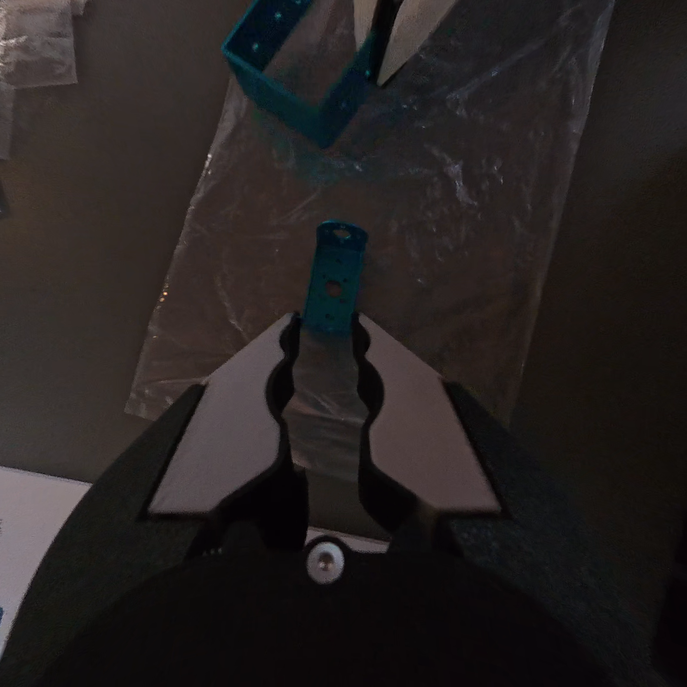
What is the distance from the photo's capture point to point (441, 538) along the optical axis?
0.063m

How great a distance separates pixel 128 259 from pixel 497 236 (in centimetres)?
18.3

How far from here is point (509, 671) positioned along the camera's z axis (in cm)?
4.2

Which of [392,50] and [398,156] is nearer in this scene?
[392,50]

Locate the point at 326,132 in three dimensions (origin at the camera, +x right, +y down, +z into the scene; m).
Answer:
(-0.008, -0.095, 0.150)

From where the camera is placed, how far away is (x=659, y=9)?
0.547 ft

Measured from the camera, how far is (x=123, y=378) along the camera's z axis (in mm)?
161

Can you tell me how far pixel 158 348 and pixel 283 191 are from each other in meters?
0.100

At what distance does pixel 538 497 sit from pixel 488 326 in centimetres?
10.1

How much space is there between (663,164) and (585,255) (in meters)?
0.055

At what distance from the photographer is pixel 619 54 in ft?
0.543

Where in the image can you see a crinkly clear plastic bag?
(427, 217)

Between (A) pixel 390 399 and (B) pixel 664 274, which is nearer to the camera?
(A) pixel 390 399

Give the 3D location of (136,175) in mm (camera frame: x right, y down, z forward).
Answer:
(-109, -89, 172)

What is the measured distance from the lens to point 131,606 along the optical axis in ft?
0.147

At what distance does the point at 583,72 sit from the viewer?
16.5 cm

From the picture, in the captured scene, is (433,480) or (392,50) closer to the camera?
(433,480)

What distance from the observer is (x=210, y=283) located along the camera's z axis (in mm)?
164

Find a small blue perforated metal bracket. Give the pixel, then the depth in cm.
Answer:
(335, 279), 14.8 cm
